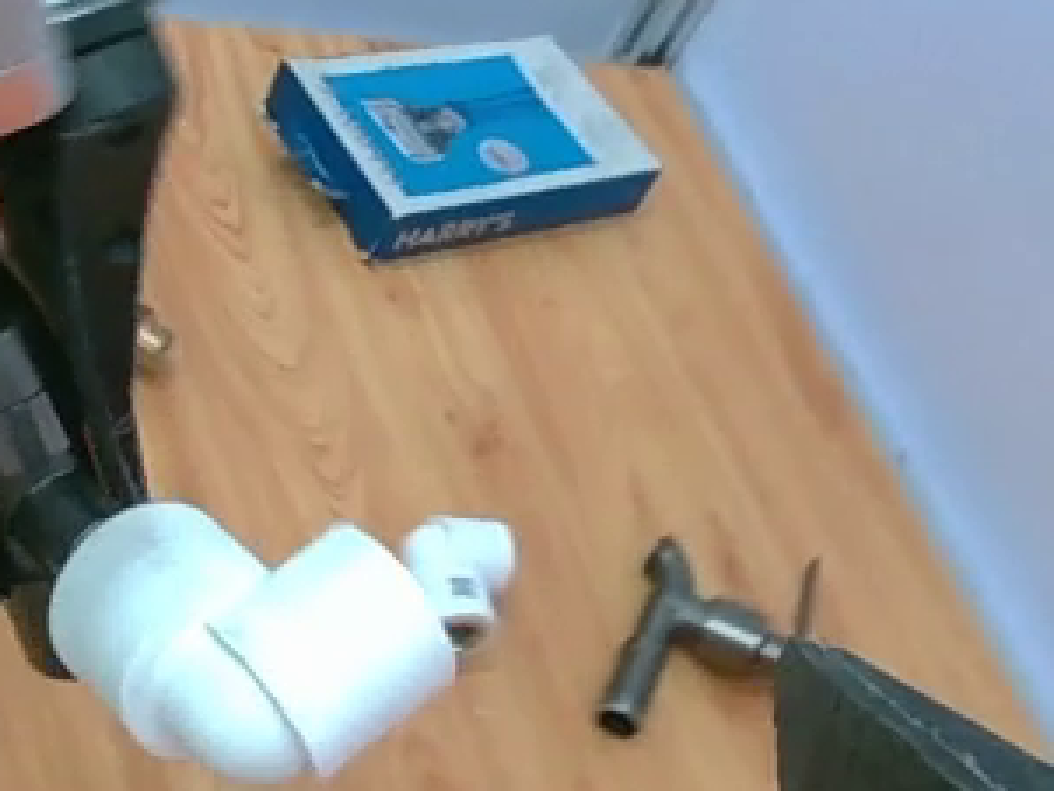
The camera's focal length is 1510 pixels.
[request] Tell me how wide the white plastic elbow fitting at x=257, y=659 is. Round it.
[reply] I'd put it at 4 centimeters.
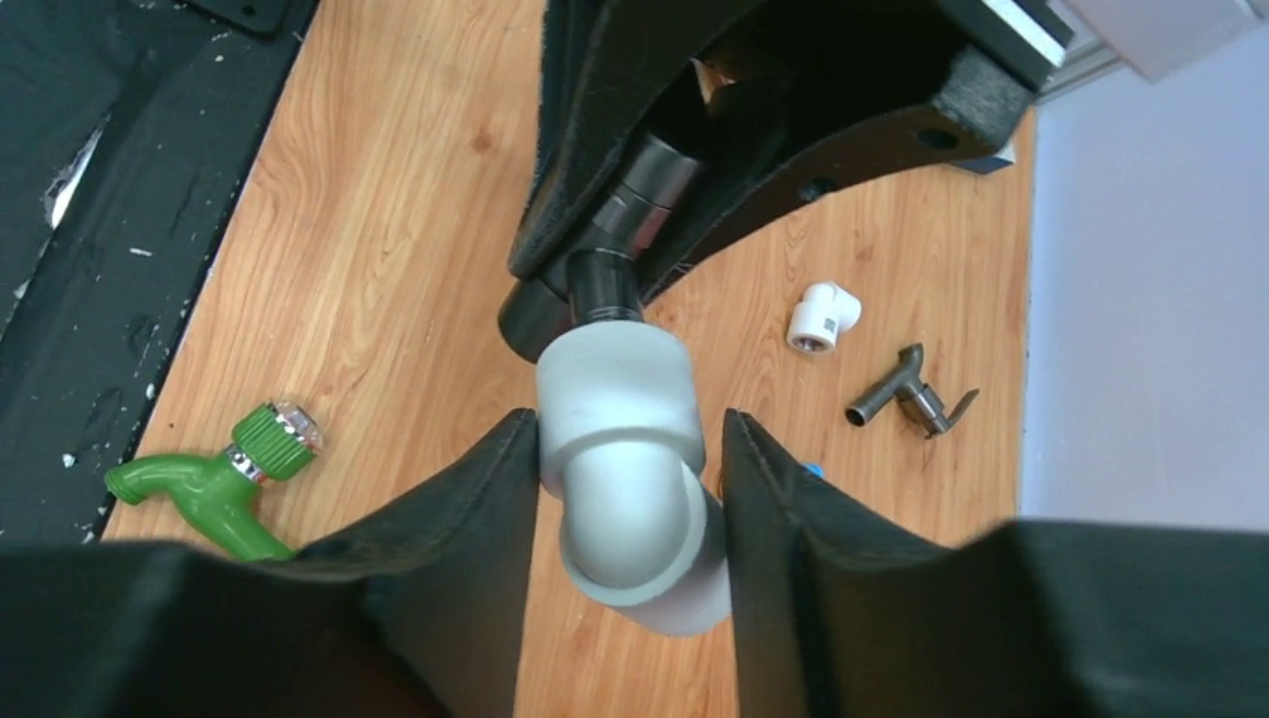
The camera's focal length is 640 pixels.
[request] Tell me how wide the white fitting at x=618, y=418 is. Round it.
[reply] I'd put it at 3 centimeters.
